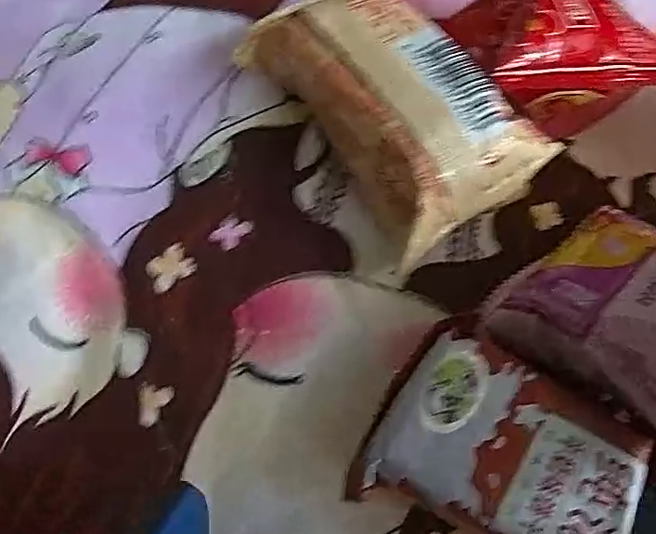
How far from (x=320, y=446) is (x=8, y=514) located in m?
0.095

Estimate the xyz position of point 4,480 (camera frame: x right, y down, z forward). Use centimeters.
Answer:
(-9.7, 5.7, 13.9)

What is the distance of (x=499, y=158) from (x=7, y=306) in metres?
0.155

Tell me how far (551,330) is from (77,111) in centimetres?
17.1

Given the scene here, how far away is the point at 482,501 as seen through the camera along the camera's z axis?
115 mm

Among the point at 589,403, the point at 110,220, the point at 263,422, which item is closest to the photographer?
the point at 589,403

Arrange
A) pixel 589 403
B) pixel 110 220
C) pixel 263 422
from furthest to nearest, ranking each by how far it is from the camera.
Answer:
pixel 110 220 > pixel 263 422 > pixel 589 403

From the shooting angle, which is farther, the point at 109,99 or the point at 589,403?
the point at 109,99

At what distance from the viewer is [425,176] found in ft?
0.482

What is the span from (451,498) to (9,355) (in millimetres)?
134

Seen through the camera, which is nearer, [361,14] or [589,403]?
[589,403]

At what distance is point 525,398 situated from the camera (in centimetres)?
12.4

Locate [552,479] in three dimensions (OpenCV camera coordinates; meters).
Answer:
(0.051, 0.048, 0.116)

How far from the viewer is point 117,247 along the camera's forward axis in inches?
6.67

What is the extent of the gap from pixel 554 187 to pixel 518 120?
32mm

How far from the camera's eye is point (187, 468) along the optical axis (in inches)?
5.63

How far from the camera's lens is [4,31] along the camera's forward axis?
0.217m

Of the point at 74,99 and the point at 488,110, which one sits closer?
the point at 488,110

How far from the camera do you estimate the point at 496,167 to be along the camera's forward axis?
0.153 metres

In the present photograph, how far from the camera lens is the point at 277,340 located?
0.516ft

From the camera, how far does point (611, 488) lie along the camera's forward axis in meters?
0.114

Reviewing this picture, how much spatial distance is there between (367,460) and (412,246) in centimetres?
5.8

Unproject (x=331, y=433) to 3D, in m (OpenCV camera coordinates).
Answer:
(0.000, 0.043, 0.146)
